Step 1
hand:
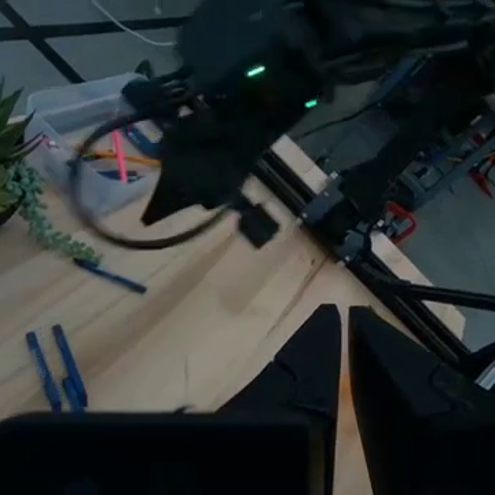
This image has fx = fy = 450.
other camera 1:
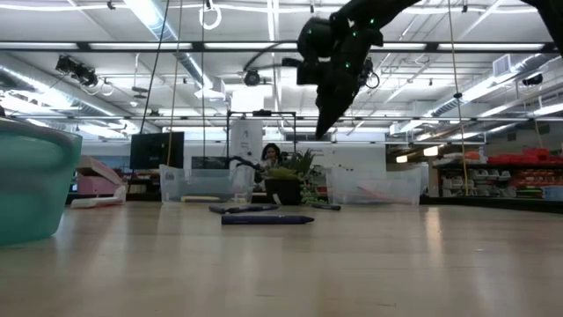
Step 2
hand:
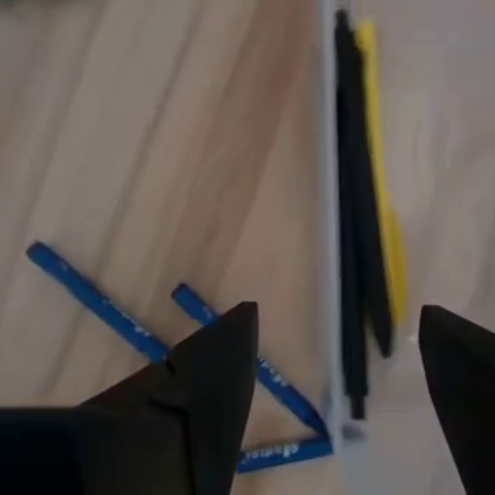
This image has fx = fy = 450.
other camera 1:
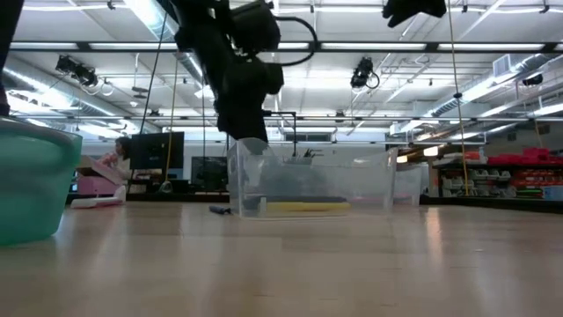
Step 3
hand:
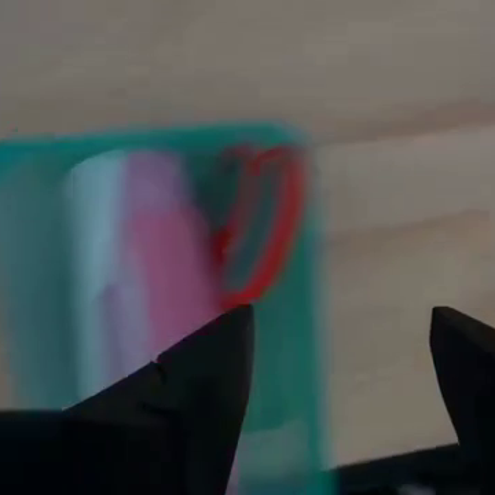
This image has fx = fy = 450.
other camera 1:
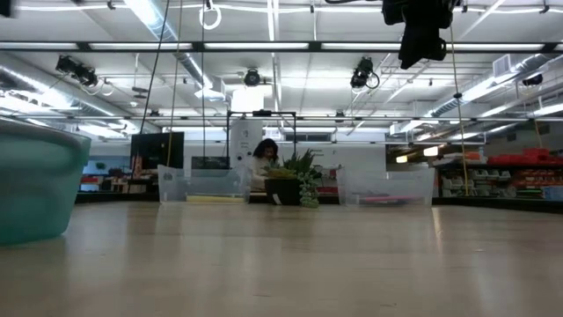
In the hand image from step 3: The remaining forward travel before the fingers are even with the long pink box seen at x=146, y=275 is 7.9 cm.
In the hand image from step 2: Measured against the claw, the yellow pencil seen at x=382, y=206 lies right.
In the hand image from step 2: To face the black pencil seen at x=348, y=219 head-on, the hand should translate 0.8 cm right and 0.2 cm up.
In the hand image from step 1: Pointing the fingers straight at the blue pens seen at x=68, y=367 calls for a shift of 24.6 cm left and 20.0 cm down.
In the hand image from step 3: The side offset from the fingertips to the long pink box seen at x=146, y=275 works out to 7.9 cm left.
